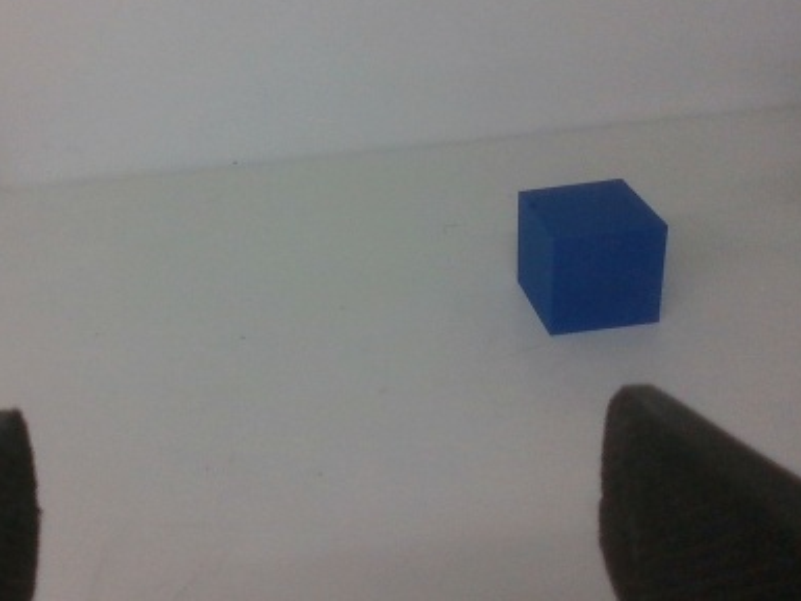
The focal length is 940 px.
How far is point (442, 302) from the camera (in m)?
0.47
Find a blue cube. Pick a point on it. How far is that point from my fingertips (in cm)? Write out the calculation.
Where the fingertips would meet: at (326, 472), depth ≈ 11.9 cm
Blue cube: at (589, 227), depth ≈ 42.1 cm
Ahead = object depth - fingertip depth = 42.1 - 11.9 = 30.2 cm
Right of the fingertips ≈ 12.7 cm
Down from the fingertips ≈ -3.1 cm
Distance = √(ahead² + right² + down²) = √(30.2² + 12.7² + (-3.1)²) = 32.9 cm
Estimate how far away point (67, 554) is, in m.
0.35
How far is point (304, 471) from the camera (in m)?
0.38
